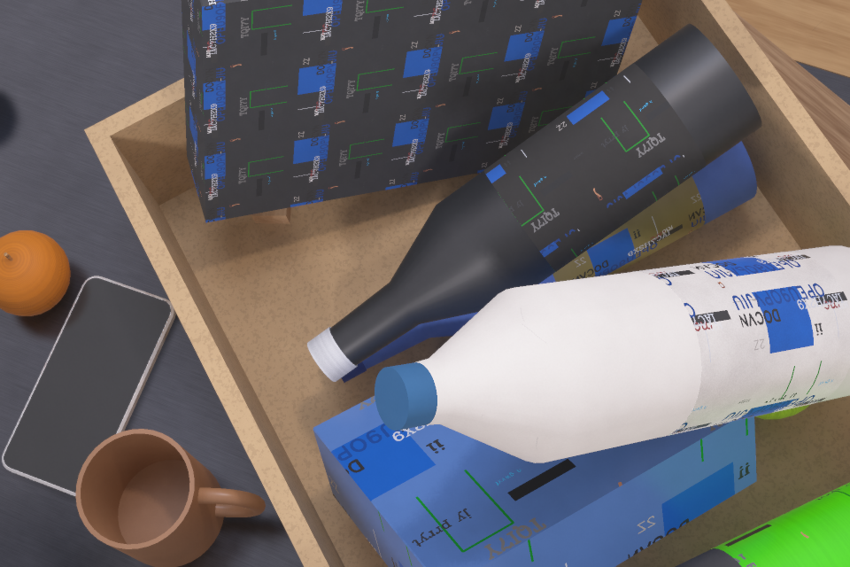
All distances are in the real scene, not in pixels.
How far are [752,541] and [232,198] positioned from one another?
15.13 inches

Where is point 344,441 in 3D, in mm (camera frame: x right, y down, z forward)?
(-48, 94, 831)

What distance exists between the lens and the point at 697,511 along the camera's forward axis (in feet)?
2.67

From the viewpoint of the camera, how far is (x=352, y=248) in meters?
0.99

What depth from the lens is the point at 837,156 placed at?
851 millimetres

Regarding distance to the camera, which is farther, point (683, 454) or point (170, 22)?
point (170, 22)

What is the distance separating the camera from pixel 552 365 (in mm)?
656

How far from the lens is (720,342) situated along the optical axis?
0.71m

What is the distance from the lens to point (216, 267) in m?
0.99

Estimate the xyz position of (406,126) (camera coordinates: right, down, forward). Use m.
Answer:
(-0.012, -0.100, 0.892)

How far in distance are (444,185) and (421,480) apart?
272mm

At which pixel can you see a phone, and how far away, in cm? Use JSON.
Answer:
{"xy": [88, 381], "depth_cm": 96.9}

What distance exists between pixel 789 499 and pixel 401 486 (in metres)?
0.27

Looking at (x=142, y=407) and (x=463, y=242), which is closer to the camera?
(x=463, y=242)

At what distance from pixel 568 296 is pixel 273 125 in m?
0.26

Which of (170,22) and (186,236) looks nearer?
(186,236)

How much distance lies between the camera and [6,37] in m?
1.08

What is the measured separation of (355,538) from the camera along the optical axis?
36.17 inches

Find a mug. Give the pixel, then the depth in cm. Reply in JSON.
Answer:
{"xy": [153, 496], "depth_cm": 94.1}
